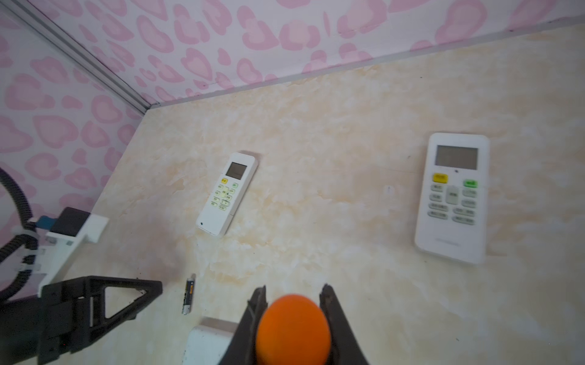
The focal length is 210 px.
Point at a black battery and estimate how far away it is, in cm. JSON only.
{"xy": [189, 294], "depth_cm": 29.0}
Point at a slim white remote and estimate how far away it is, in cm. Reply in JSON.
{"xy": [226, 193], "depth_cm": 32.6}
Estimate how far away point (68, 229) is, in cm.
23.3
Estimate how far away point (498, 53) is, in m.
0.27
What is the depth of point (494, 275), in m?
0.19
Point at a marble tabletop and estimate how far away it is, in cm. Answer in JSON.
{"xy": [332, 142], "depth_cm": 31.1}
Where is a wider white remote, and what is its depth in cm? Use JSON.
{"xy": [451, 196], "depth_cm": 20.7}
